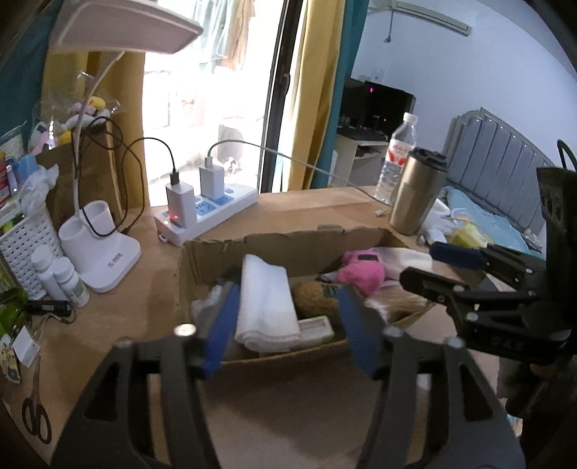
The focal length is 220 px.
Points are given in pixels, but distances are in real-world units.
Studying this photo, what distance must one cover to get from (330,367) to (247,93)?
1.612m

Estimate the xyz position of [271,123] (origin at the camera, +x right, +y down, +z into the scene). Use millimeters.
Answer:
(-84, -601, 1113)

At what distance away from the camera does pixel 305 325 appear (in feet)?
0.578

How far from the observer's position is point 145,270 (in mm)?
250

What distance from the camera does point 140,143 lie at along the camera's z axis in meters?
0.361

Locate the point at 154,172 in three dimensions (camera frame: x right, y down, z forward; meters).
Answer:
(-1.196, -0.549, 1.700)

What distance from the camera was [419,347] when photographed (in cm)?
6.7

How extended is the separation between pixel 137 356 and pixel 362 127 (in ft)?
6.383

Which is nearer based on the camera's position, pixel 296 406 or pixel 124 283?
pixel 296 406

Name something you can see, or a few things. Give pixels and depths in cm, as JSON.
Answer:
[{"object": "brown fuzzy pouch", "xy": [314, 299], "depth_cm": 19.4}, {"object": "folded white towel", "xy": [267, 307], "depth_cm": 17.1}, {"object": "white power strip", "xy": [206, 213], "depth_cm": 32.7}, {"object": "shallow cardboard box", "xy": [216, 253], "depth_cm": 22.3}, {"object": "steel tumbler", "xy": [418, 191], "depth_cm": 34.2}, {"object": "pink fuzzy pouch", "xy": [361, 271], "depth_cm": 22.6}]

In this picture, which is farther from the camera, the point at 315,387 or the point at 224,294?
the point at 315,387

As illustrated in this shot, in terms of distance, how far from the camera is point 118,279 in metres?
0.218

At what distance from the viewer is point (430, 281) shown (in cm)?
12.7

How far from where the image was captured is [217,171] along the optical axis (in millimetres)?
337

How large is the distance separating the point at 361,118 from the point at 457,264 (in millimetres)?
1799

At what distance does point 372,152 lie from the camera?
1392 mm

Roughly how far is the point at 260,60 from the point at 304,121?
77.1cm
